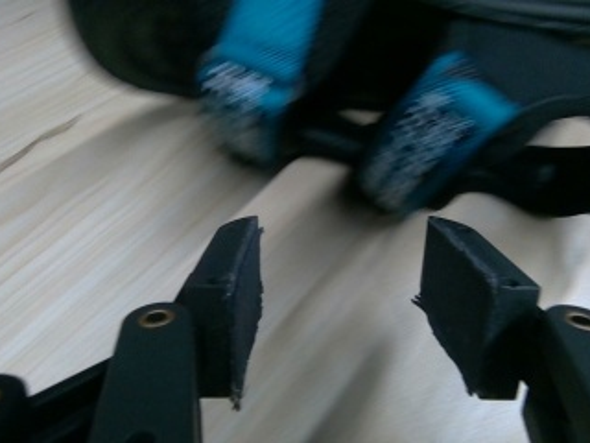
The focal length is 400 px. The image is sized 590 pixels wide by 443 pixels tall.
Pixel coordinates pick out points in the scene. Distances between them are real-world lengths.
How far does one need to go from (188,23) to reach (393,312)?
114mm

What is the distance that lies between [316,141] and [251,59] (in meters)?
0.050

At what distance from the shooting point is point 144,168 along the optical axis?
16.1cm

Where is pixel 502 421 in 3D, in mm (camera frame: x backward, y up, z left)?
(-115, -59, -61)

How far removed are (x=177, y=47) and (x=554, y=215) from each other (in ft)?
0.491

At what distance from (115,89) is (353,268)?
0.440ft

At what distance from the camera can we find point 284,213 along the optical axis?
0.498ft

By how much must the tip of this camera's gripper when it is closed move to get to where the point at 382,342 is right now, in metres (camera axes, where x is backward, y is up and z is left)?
(-0.014, -0.031, -0.015)

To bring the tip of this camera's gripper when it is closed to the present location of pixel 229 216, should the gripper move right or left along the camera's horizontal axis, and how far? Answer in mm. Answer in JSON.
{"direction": "left", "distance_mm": 38}

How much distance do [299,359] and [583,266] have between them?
0.108 metres

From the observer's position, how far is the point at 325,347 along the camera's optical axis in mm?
126

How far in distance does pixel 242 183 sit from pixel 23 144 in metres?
0.092

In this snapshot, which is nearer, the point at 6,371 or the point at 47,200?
the point at 6,371

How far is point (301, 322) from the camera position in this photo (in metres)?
0.130

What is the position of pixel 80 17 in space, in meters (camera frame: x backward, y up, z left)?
(-0.128, 0.065, 0.068)

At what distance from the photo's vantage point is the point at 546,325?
64mm

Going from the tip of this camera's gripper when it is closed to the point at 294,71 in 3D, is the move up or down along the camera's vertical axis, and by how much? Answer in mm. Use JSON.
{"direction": "up", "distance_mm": 50}

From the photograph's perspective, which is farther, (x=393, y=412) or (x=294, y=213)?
(x=294, y=213)

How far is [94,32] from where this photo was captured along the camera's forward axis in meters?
0.130

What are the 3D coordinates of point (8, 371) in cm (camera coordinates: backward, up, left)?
(-12.1, -4.5, 8.5)

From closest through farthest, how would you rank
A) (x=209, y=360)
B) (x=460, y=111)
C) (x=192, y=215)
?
(x=209, y=360) → (x=460, y=111) → (x=192, y=215)

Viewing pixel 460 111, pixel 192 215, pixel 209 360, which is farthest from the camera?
pixel 192 215

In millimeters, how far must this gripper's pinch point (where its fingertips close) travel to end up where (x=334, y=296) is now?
28

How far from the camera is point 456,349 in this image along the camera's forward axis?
0.081 meters

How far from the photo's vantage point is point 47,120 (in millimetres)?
172

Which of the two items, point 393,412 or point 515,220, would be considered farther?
point 515,220

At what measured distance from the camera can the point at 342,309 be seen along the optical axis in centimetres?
13.3
